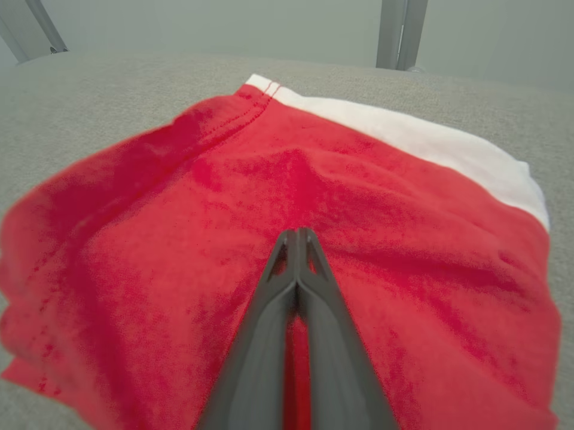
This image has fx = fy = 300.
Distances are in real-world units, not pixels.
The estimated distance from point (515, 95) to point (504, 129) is 0.05 m.
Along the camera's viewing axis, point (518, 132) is 0.16 m out.
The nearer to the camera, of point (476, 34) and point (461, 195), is point (461, 195).
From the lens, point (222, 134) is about 0.18 m away.
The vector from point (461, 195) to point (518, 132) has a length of 0.07 m.
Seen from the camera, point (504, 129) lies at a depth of 0.16 m.
